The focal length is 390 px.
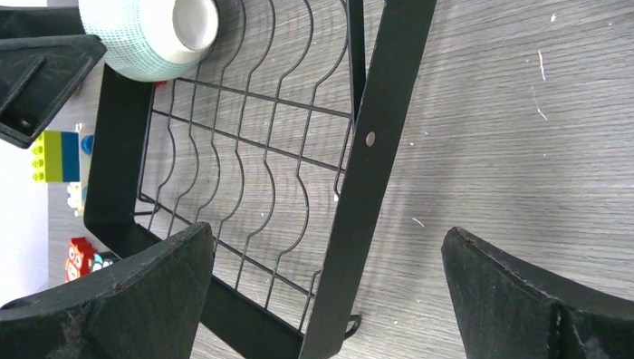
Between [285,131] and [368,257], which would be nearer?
[368,257]

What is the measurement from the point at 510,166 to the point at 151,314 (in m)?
0.193

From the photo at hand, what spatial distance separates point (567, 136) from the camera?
19.6 cm

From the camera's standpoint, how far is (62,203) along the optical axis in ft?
2.019

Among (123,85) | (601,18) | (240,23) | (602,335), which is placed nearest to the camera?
(602,335)

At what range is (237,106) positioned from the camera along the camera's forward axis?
358mm

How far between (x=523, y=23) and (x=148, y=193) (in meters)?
0.385

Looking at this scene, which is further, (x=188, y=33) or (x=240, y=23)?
(x=240, y=23)

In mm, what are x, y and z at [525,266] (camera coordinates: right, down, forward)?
(54, 23, 99)

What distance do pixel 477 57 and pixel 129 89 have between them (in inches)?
12.38

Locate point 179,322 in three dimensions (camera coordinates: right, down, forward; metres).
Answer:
(-0.041, 0.043, 0.119)

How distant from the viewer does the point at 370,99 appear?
20.0 cm

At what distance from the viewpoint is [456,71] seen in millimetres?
234

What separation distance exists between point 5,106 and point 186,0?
0.139 m

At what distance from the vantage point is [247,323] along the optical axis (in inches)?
11.36

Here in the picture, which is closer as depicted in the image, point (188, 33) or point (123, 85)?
point (188, 33)

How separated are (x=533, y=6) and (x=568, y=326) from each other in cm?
19.7

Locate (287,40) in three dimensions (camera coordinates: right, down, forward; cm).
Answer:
(-2.3, -11.1, 31.8)

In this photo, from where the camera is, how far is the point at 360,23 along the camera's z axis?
7.40 inches

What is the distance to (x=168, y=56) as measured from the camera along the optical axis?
312 millimetres

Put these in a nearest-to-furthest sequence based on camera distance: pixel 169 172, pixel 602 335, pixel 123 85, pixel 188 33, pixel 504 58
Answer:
pixel 602 335 → pixel 504 58 → pixel 188 33 → pixel 123 85 → pixel 169 172

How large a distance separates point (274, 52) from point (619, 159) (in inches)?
9.89

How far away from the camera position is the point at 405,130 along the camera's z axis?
0.835 feet
